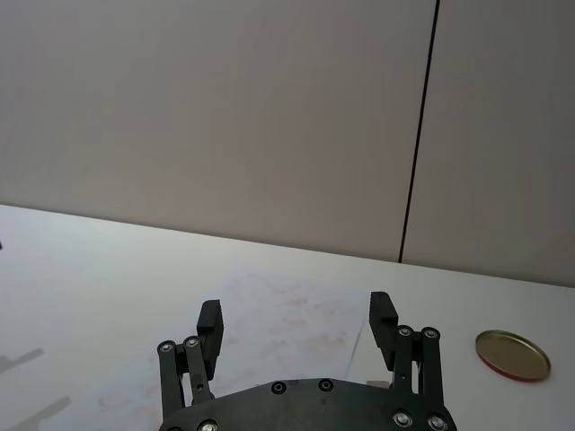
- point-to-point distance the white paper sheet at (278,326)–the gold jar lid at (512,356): 24.6 centimeters
